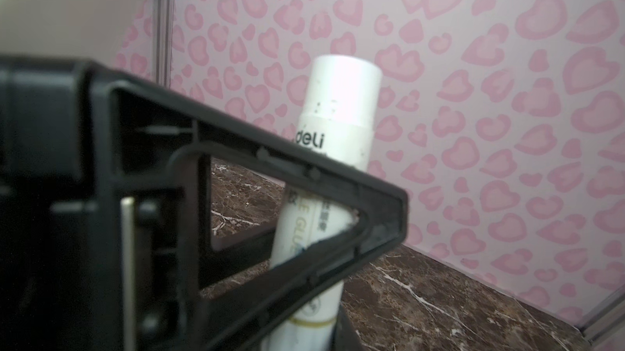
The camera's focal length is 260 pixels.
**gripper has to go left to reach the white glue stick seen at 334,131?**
Nope

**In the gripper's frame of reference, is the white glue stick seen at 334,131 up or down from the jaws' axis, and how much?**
57 millimeters up

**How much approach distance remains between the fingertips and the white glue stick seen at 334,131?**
9 millimeters

